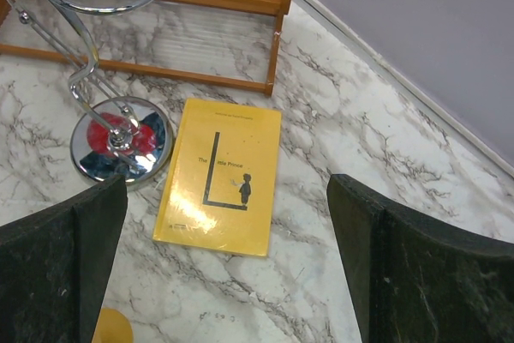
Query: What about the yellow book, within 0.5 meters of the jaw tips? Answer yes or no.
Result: Yes.
